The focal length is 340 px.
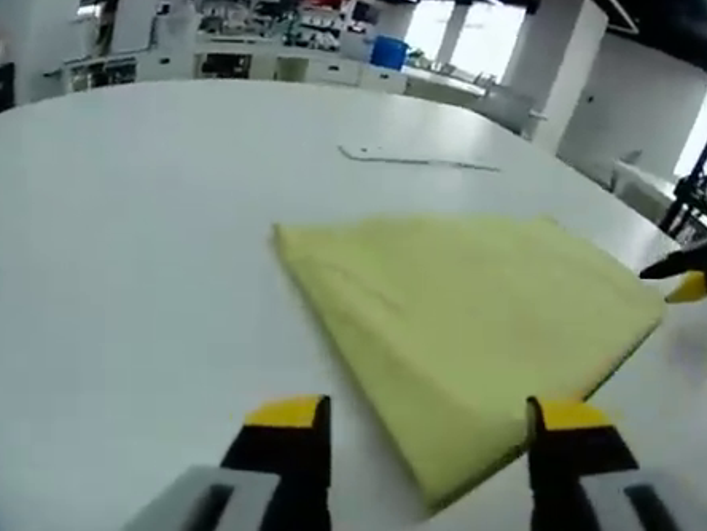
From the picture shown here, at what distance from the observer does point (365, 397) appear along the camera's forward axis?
0.164 meters

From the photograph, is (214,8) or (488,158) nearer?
(488,158)

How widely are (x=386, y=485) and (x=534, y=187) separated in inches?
21.90

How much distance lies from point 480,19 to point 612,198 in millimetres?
6257

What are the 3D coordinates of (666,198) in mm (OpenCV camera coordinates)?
(1936, -431, 1393)

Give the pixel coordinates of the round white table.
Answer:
(93, 251)

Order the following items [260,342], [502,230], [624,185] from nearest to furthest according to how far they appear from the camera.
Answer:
1. [260,342]
2. [502,230]
3. [624,185]

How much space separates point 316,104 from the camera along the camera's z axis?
0.676 m

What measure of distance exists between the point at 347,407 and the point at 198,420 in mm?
76

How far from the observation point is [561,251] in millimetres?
326

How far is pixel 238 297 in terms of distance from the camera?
8.08 inches

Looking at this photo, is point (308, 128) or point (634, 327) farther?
point (308, 128)

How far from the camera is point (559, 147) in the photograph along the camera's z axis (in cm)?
453.4

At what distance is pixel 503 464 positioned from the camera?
0.136 meters

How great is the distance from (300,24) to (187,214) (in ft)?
20.451

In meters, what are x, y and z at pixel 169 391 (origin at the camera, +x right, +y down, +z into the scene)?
(-0.097, 0.062, 0.144)

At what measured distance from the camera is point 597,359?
7.99 inches

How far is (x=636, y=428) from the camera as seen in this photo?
0.492 feet
